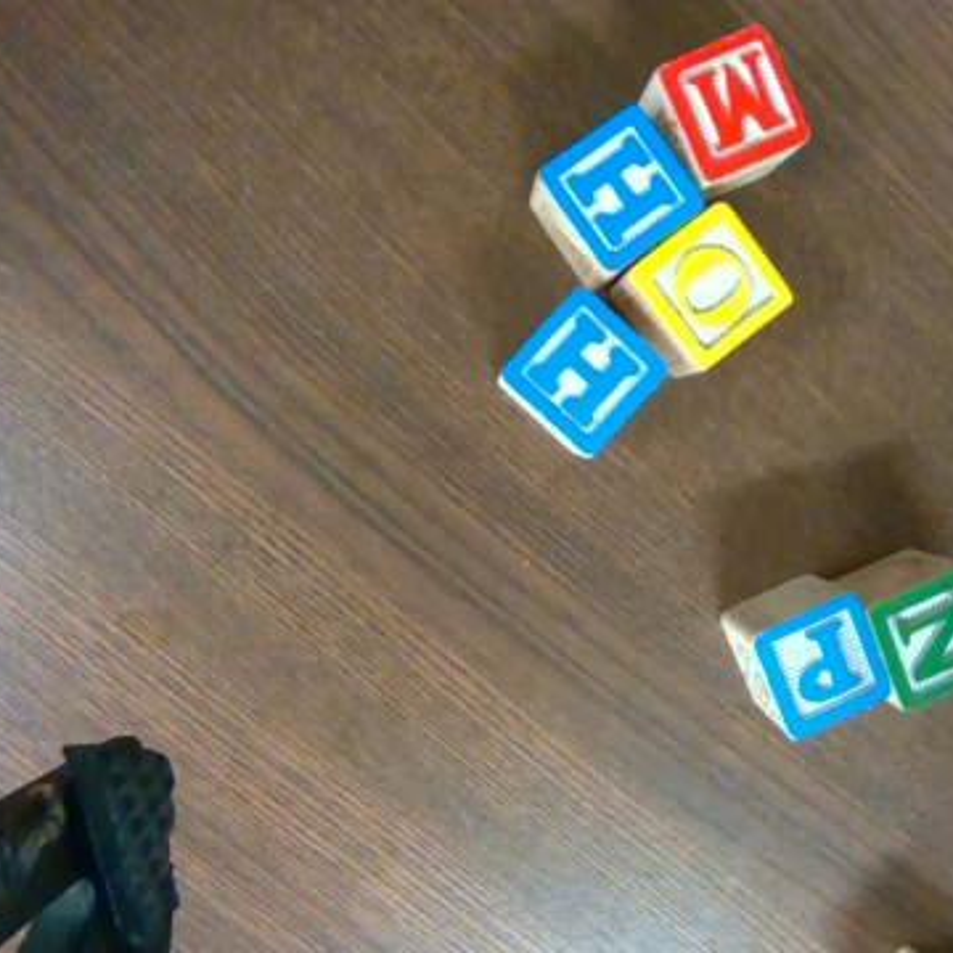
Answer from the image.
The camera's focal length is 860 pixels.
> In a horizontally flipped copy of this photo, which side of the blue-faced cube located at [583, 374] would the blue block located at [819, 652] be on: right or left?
left
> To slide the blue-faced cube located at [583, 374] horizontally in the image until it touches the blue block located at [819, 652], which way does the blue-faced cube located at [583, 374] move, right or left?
right
